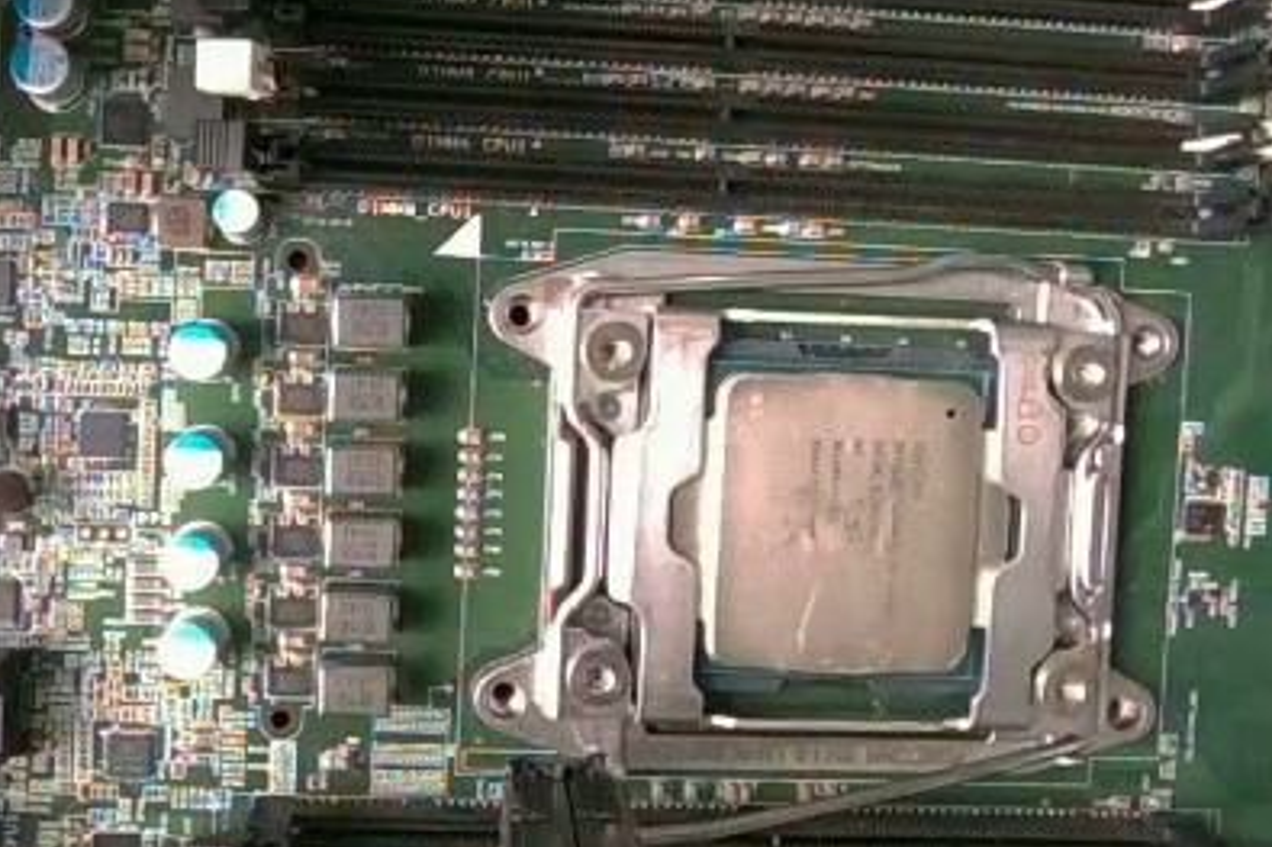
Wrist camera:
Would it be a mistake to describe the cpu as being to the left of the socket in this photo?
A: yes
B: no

A

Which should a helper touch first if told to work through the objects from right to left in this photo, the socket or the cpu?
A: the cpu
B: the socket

A

